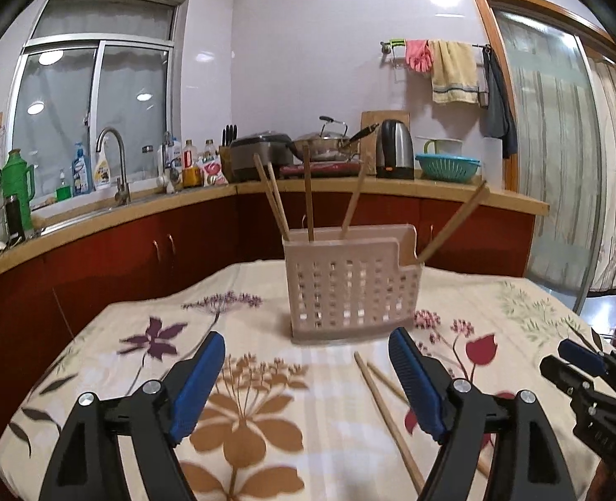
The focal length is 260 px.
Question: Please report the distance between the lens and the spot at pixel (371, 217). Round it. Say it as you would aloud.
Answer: Seventy-eight centimetres

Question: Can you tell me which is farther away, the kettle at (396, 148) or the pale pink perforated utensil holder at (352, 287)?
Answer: The kettle

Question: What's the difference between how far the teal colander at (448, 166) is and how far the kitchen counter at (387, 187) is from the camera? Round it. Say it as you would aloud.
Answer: Thirteen centimetres

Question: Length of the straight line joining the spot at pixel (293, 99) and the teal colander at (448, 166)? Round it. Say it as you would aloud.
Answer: One hundred centimetres

